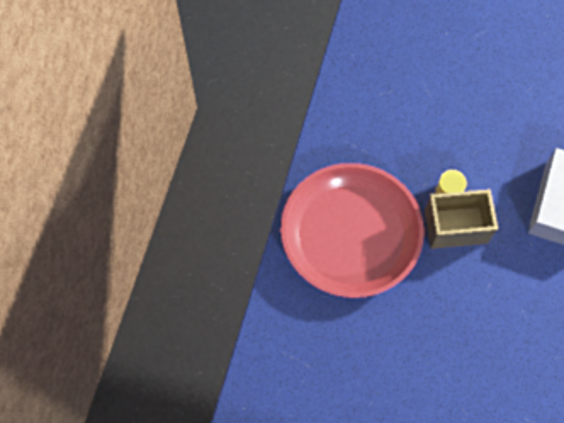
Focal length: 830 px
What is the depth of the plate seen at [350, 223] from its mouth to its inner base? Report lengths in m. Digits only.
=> 0.018
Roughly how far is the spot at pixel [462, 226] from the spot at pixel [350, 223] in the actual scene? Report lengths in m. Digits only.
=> 0.128
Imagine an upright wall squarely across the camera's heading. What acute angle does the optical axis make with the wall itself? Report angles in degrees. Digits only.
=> 22
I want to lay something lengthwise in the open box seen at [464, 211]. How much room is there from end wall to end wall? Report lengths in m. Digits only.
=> 0.060
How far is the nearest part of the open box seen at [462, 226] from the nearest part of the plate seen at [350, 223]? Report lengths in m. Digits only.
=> 0.008
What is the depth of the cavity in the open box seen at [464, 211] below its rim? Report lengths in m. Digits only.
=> 0.043
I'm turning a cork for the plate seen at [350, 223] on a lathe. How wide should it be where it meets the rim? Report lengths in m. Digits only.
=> 0.148
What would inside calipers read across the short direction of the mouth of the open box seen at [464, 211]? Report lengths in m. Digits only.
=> 0.040
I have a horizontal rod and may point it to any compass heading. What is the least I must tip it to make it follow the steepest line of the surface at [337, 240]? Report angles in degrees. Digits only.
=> 0
